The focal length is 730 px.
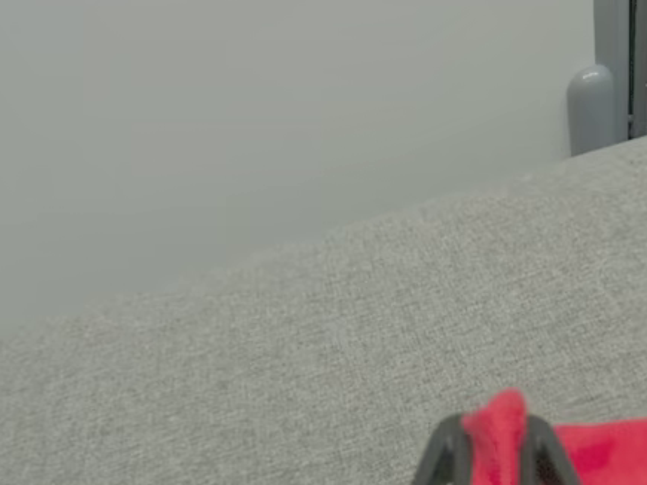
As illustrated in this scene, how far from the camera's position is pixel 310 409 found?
205mm

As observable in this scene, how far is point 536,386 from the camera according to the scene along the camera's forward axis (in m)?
0.183

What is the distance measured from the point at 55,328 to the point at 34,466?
81mm

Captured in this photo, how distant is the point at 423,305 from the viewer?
0.755ft

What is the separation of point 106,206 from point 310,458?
0.451 m

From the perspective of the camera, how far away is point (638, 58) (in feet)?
1.919

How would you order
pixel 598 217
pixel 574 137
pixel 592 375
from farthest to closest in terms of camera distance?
pixel 574 137 > pixel 598 217 > pixel 592 375

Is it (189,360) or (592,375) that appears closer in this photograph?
(592,375)

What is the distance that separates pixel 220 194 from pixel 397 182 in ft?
0.447

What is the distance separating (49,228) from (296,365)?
0.434m

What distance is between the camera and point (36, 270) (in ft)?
2.074

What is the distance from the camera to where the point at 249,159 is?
0.595 m

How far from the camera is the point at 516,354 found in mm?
195

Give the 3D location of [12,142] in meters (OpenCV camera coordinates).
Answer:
(-0.203, -0.063, 0.573)

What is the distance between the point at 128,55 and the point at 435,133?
0.710ft

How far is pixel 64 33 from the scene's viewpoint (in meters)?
0.537

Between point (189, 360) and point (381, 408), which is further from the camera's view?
point (189, 360)

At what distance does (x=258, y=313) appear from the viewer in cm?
25.9

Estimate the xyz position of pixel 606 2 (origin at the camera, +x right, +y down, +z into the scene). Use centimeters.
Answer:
(20.8, -18.1, 54.9)

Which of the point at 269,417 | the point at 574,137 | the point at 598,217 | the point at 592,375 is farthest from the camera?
the point at 574,137

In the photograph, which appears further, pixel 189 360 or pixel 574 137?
pixel 574 137

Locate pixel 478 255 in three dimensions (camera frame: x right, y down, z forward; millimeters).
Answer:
(51, 3, 245)

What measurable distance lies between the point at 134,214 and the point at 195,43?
0.465 ft
